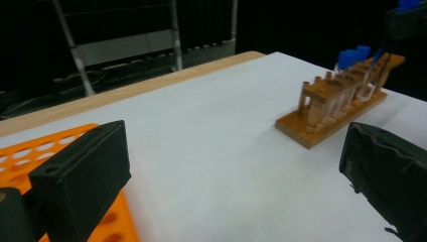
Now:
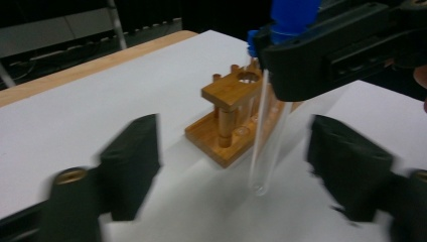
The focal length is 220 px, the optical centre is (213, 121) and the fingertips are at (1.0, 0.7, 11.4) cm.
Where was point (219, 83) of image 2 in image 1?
[314, 85]
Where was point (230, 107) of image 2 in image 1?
[325, 100]
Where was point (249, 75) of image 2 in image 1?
[334, 83]
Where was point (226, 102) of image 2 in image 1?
[323, 97]
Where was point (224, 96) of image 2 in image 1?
[321, 93]
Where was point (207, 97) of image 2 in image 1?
[307, 94]
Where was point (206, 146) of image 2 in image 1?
[294, 133]
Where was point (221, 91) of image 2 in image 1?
[318, 90]
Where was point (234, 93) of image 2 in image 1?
[327, 92]
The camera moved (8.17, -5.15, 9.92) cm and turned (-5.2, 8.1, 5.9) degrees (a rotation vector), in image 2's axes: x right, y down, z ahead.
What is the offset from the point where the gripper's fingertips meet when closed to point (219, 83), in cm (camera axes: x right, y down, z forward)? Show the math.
Same point in image 1: (314, 85)
Lens distortion: small
With the camera's turn undone = (314, 85) rotated by (5.2, -8.1, -5.9) degrees = (275, 58)
Shift in x = 275 - 219 = 56 px
Pixels from centre = 275 - 213 = 62 px
Depth = (focal length * move right - pixels from centre * move ahead) / shift = (220 * 8.17 - 62 * 9.92) / 56 = (1797.4 - 615.04) / 56 = 1182.36 / 56 = 21.1 cm
Right of the camera = (x - centre x) * depth / focal length = (219 - 213) * 21.1 / 220 = 0.6 cm
Down from the camera = (y - centre y) * depth / focal length = (83 - 121) * 21.1 / 220 = -3.6 cm
From the fingertips = (right, down, depth) - fingertips = (0.6, -3.6, 21.1) - (1.0, 0.7, 11.4) = (-0.4, -4.3, 9.7) cm
Would the fingertips close on that exact spot? no
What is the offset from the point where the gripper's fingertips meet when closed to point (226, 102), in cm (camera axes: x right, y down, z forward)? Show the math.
Same point in image 1: (323, 97)
Lens distortion: small
With the camera's turn undone = (323, 97) rotated by (5.2, -8.1, -5.9) degrees = (284, 69)
Shift in x = 284 - 226 = 58 px
Pixels from centre = 284 - 213 = 71 px
Depth = (focal length * move right - pixels from centre * move ahead) / shift = (220 * 8.17 - 71 * 9.92) / 58 = (1797.4 - 704.32) / 58 = 1093.08 / 58 = 18.8 cm
Right of the camera = (x - centre x) * depth / focal length = (226 - 213) * 18.8 / 220 = 1.1 cm
Down from the camera = (y - centre y) * depth / focal length = (102 - 121) * 18.8 / 220 = -1.6 cm
From the fingertips = (right, down, depth) - fingertips = (1.1, -1.6, 18.8) - (1.0, 0.7, 11.4) = (0.1, -2.3, 7.4) cm
Would the fingertips close on that exact spot? no
